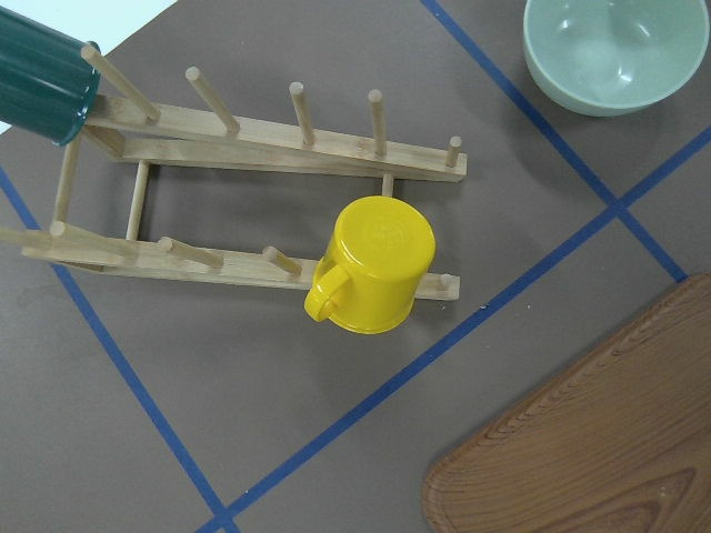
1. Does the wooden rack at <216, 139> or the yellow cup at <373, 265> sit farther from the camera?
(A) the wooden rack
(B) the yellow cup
(A)
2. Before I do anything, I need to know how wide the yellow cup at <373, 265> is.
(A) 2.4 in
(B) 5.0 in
(A)
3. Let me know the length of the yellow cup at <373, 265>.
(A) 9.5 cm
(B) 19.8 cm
(A)
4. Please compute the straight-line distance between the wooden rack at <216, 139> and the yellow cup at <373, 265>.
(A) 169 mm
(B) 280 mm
(A)
